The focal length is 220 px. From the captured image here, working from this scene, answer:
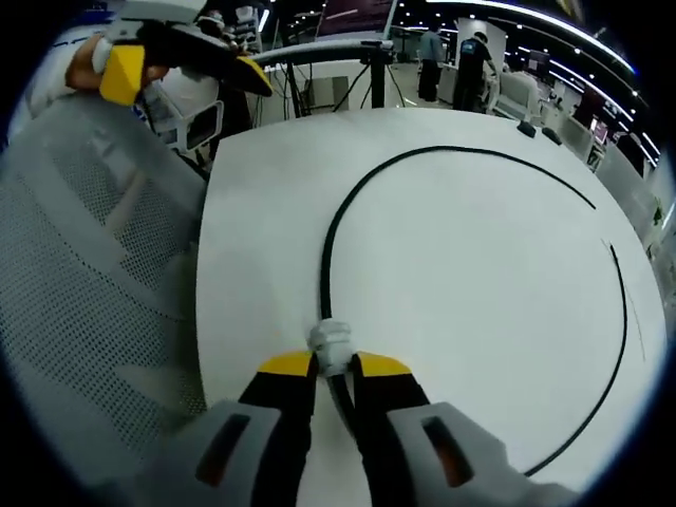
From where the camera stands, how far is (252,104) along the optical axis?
1245 mm

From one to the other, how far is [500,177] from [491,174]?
0.015m

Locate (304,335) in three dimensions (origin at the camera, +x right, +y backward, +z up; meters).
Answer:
(-0.022, -0.134, -0.050)

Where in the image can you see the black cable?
[329, 238]

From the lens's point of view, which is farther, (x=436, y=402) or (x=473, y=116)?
(x=473, y=116)

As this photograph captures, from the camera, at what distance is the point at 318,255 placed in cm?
17.0

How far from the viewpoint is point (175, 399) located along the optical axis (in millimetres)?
104

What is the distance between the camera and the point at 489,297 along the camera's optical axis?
0.464 feet

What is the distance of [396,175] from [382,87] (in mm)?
415

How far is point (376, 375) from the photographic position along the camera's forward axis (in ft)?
0.275

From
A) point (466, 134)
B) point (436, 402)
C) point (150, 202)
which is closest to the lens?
point (436, 402)

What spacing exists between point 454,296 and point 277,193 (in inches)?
7.43

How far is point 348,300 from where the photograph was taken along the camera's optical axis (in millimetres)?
147

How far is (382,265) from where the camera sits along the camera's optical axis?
16.3 cm

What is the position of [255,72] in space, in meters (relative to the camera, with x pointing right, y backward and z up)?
(-0.066, -0.121, 0.143)

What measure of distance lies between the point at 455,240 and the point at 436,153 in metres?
0.161

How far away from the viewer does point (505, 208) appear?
0.657ft

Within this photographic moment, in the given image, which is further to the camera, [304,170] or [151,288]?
[304,170]

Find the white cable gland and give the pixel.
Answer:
(330, 339)
